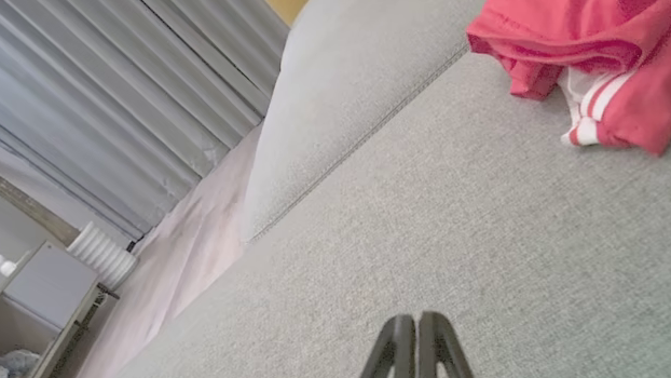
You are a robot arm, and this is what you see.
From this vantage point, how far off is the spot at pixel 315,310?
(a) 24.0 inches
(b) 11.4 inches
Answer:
(b)
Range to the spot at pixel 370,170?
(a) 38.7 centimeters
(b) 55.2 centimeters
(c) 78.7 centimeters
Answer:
(a)
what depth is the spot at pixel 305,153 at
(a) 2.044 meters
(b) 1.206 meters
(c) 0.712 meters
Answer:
(c)
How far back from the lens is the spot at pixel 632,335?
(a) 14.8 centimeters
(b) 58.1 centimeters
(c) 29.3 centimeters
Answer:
(a)
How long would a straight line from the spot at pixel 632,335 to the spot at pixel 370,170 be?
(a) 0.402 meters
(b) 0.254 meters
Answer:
(b)
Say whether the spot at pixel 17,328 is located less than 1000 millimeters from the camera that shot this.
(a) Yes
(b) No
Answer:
(b)
